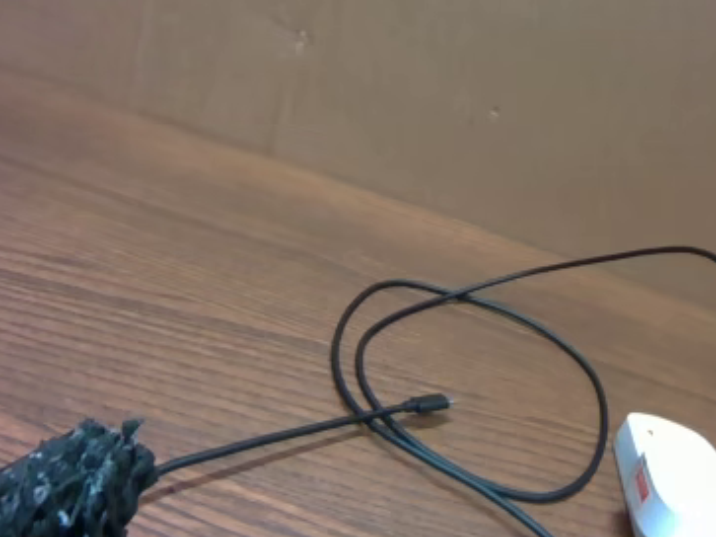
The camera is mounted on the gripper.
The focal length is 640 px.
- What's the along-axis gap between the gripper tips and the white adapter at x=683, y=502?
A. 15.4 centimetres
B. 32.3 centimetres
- A
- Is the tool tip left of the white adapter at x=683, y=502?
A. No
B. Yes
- B
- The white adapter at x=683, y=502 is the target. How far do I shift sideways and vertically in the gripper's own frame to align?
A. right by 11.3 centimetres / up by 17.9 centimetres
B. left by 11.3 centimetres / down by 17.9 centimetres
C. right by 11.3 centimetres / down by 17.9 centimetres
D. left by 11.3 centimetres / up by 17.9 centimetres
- C
